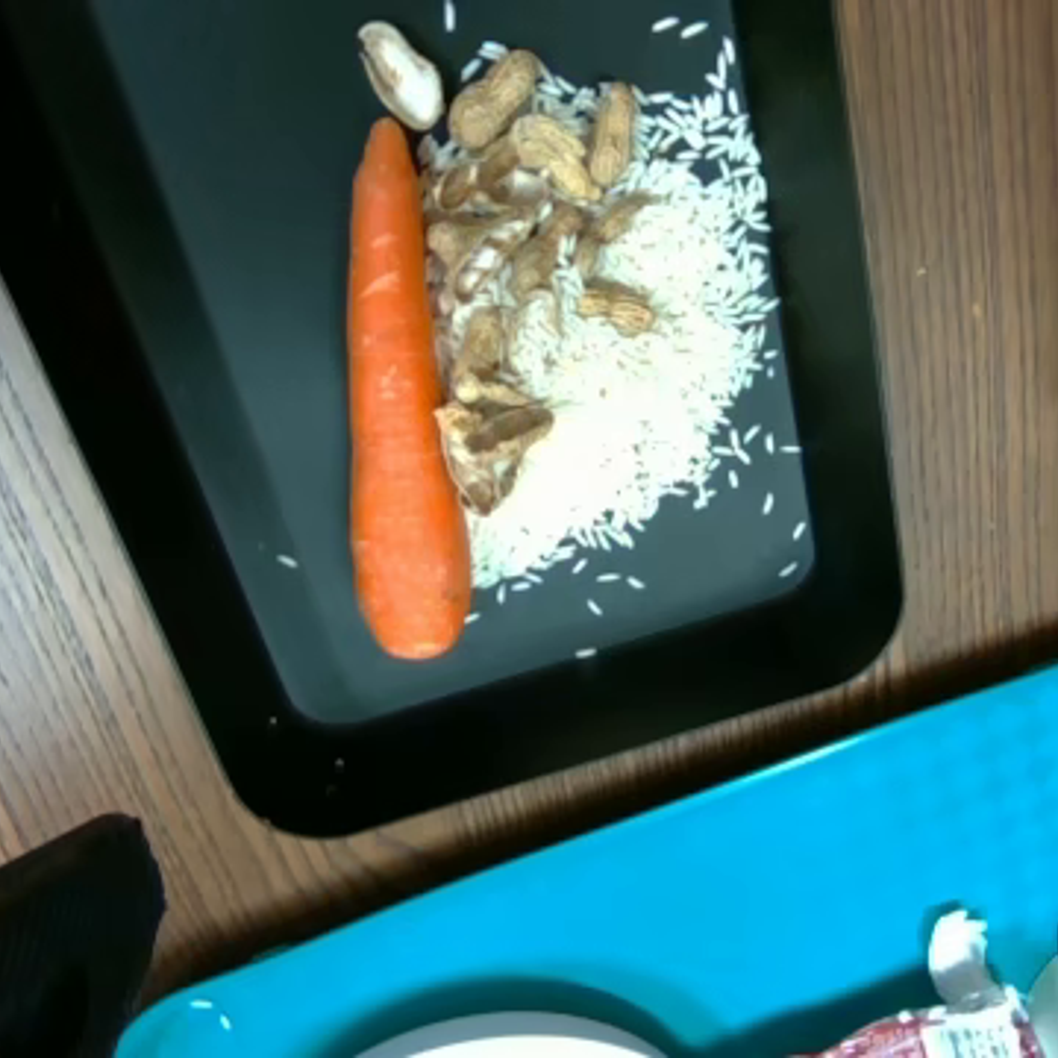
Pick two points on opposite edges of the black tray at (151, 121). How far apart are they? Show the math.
Physical size ≈ 19.4 cm
Edge pixels: (71, 422), (867, 317)
Size in the image = √((867 − 71)² + (422 − 317)²) = 803 px
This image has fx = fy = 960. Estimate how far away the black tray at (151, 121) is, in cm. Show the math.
Depth = focal length × physical size / size in the image = 960 × 19.4 / 803 = 23.2 cm
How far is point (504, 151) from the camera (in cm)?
23.0
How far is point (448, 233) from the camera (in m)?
0.23
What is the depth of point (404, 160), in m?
0.23
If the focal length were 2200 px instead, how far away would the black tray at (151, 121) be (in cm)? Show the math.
Depth = focal length × physical size / size in the image = 2200 × 19.4 / 803 = 53.2 cm
